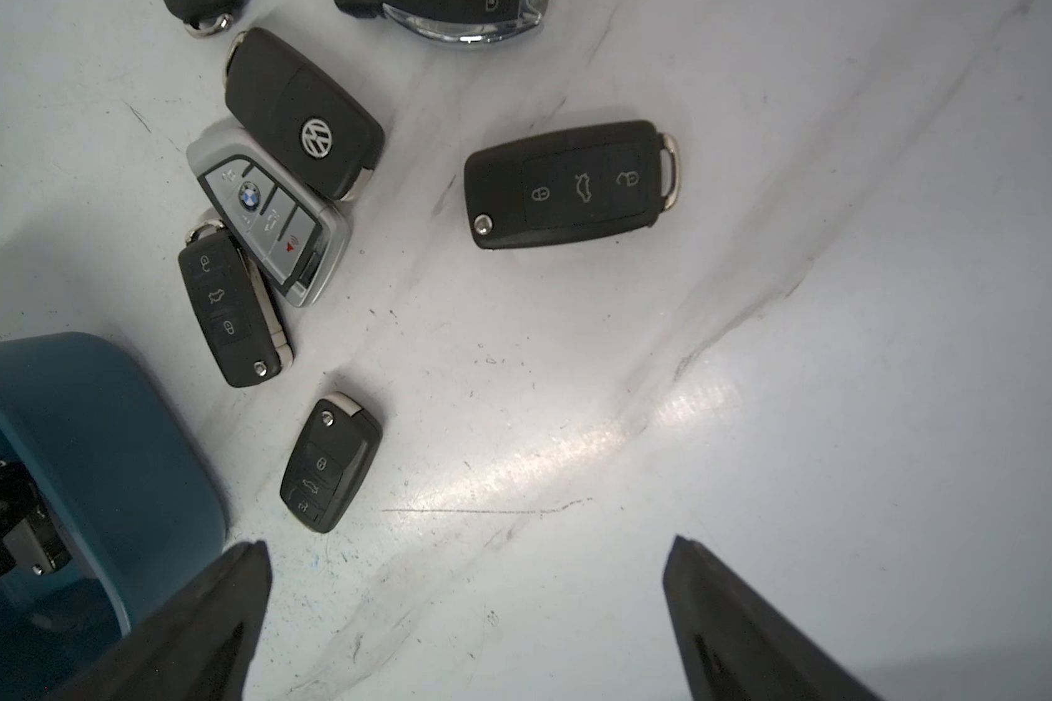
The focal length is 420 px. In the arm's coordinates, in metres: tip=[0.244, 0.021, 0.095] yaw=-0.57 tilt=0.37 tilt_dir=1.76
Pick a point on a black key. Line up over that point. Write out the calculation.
Black key: at (305, 120)
Spot straight below the gripper: (523, 416)
Gap right in the picture ≈ -0.080 m
Gap up in the picture ≈ 0.106 m
Picture right, in the arm's axes = (cos(yaw), sin(yaw)) = (cos(-0.57), sin(-0.57)) = (0.842, -0.540)
Picture up, in the arm's axes = (-sin(yaw), cos(yaw)) = (0.540, 0.842)
Move = gap right × picture right + gap up × picture up = -0.080 × (0.842, -0.540) + 0.106 × (0.540, 0.842) = (-0.010, 0.132) m
Target = tip + move = (0.244, 0.021) + (-0.010, 0.132) = (0.234, 0.153) m
Distance to move = √((-0.010)² + 0.132²) = 0.132 m
Lined up already (within 0.02 m)? 0.132 ≥ 0.02, so no
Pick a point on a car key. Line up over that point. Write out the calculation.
Car key: at (563, 188)
Spot straight below the gripper: (523, 416)
Gap right in the picture ≈ 0.013 m
Gap up in the picture ≈ 0.082 m
Picture right, in the arm's axes = (cos(yaw), sin(yaw)) = (cos(-0.57), sin(-0.57)) = (0.842, -0.540)
Picture up, in the arm's axes = (-sin(yaw), cos(yaw)) = (0.540, 0.842)
Move = gap right × picture right + gap up × picture up = 0.013 × (0.842, -0.540) + 0.082 × (0.540, 0.842) = (0.055, 0.062) m
Target = tip + move = (0.244, 0.021) + (0.055, 0.062) = (0.299, 0.083) m
Distance to move = √(0.055² + 0.062²) = 0.083 m
Lined up already (within 0.02 m)? 0.083 ≥ 0.02, so no
